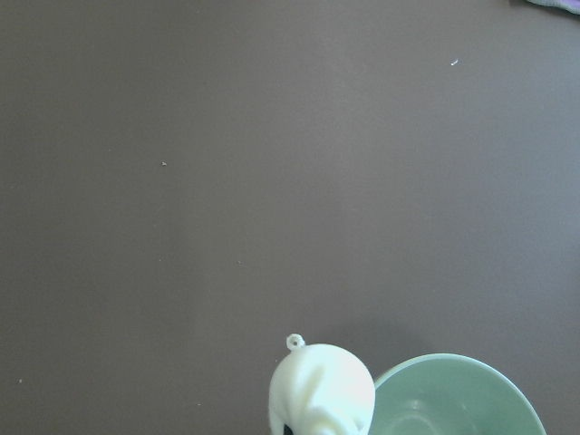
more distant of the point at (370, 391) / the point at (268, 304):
the point at (268, 304)
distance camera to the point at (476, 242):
34.6 cm
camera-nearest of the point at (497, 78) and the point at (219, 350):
the point at (219, 350)
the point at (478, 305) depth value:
33.2 cm
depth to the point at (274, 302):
30.8 cm
